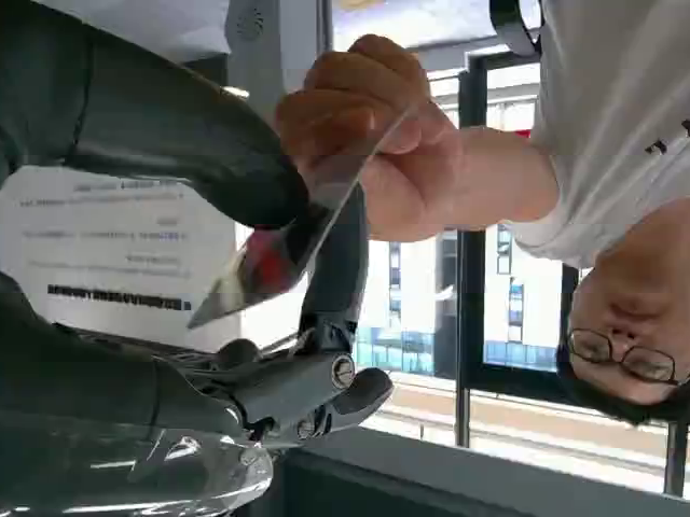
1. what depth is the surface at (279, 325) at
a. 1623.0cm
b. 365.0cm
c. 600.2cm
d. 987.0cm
b.
